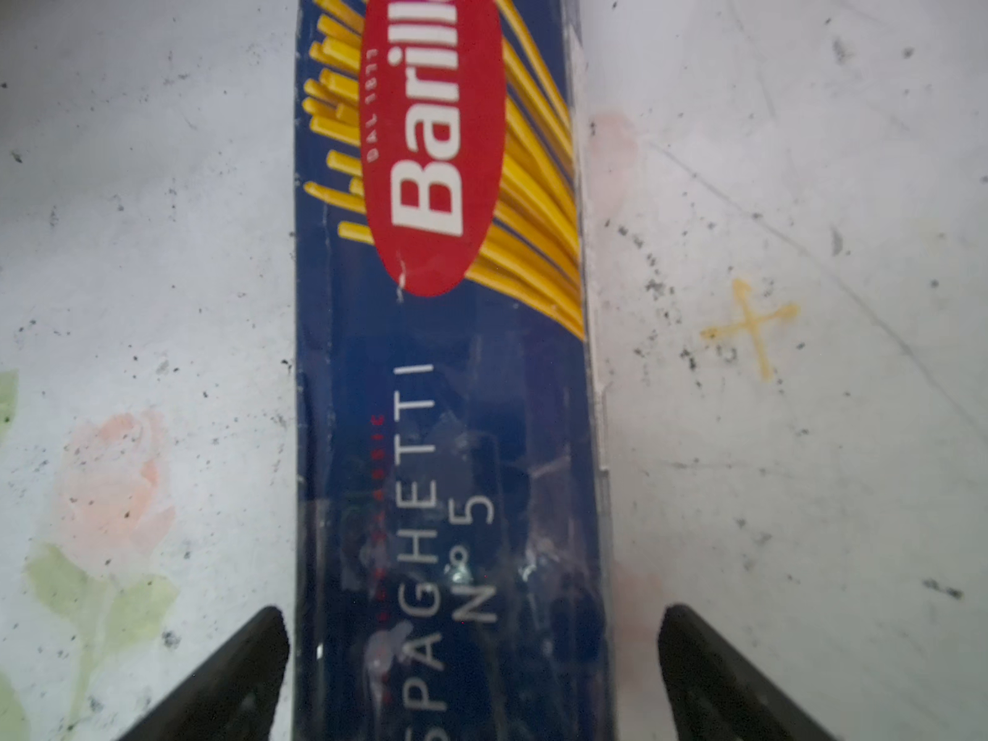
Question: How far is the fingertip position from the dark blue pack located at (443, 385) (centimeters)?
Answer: I'd put it at 5 centimeters.

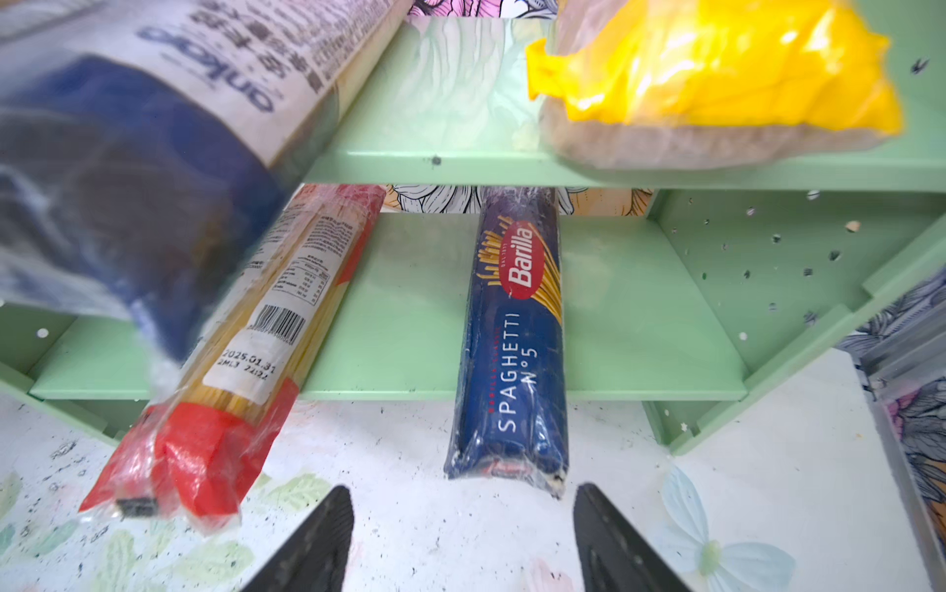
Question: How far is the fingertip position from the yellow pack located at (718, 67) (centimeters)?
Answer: I'd put it at 12 centimeters.

